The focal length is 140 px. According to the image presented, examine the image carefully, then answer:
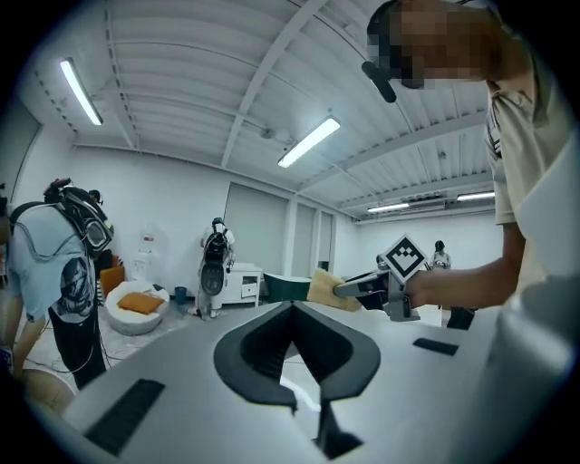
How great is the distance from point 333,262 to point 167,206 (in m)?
4.548

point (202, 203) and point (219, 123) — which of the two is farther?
point (202, 203)

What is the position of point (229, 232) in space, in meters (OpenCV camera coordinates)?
(-0.919, 0.000, 2.021)

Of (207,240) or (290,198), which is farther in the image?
(290,198)

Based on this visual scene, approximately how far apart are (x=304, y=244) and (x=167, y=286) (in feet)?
11.025

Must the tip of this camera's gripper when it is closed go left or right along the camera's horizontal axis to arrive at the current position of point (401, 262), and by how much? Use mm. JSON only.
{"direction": "right", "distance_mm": 179}

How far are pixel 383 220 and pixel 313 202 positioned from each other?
8.326 ft

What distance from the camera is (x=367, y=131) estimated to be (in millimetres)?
1516

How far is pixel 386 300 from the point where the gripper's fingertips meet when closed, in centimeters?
22.5

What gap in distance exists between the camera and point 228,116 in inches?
57.36

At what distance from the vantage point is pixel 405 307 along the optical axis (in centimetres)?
17.8

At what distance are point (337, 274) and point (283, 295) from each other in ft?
8.182

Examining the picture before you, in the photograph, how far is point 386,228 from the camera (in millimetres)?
4169

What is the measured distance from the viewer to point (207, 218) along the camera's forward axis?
8.060 ft

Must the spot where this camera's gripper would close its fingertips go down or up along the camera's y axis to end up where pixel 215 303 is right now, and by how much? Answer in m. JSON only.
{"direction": "down", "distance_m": 1.019}

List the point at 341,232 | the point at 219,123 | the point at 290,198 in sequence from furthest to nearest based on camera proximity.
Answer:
the point at 341,232 → the point at 290,198 → the point at 219,123

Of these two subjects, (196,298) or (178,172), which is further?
(178,172)

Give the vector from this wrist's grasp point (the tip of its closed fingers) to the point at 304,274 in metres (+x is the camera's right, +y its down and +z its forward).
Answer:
(0.416, 1.131, 3.653)

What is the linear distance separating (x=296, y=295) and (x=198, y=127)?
355.4cm

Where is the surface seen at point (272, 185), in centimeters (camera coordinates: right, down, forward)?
(-42.1, -118.9, 332.1)

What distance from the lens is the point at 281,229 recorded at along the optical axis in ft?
11.475

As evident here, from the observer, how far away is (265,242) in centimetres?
323.2

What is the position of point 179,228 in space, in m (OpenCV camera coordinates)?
(-2.012, -0.067, 2.133)

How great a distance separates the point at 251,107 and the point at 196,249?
8.150 ft

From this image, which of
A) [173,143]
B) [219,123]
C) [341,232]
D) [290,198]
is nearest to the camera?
[219,123]

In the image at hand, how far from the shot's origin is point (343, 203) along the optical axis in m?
4.167

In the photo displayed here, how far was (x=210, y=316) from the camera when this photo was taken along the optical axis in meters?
1.729
